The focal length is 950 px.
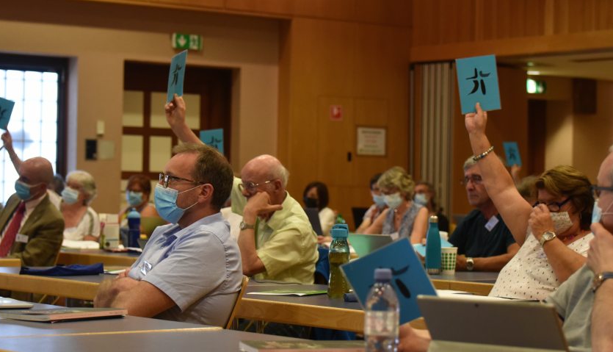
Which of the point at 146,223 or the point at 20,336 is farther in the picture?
the point at 146,223

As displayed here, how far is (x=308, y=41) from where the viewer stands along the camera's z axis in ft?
36.5

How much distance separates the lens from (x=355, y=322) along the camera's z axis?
10.5ft

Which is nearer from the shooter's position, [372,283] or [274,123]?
[372,283]

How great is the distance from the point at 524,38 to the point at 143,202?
4.77m

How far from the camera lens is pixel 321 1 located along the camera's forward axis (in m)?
11.2

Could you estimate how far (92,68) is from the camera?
1017 centimetres

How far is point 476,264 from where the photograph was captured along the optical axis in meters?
4.97

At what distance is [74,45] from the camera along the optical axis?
10.1 m

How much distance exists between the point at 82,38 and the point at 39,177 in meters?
4.48

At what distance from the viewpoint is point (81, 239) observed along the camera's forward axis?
25.0ft

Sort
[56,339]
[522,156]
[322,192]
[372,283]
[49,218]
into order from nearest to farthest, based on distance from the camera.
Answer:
1. [372,283]
2. [56,339]
3. [49,218]
4. [322,192]
5. [522,156]

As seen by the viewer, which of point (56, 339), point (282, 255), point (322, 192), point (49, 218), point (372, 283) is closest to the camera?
point (372, 283)

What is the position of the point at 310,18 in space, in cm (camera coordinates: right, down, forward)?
(5, -185, 1115)

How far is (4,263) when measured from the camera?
511cm

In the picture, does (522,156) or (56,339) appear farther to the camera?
(522,156)

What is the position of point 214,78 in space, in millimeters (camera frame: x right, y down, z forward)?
(-1081, -1150, 11213)

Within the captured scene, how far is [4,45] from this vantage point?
9788 mm

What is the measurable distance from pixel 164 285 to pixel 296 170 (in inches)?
312

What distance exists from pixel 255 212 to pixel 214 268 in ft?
4.64

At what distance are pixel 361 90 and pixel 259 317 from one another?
817 centimetres

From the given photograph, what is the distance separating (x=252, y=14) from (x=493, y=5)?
2.75 metres

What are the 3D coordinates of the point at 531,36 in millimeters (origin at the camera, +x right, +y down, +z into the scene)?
(2469, -1528, 10433)
